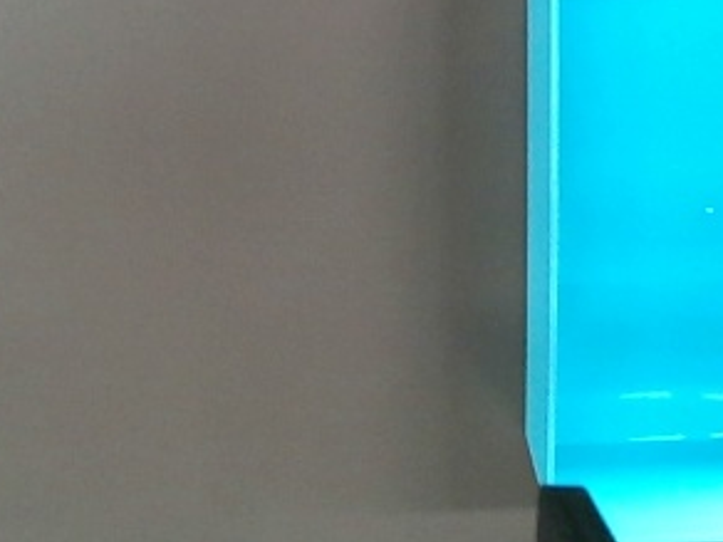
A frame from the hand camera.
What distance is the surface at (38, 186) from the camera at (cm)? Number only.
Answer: 57.5
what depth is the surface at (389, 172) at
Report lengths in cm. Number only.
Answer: 58.1
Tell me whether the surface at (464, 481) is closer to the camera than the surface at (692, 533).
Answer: No.
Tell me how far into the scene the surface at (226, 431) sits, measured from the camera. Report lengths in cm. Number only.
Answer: 62.6
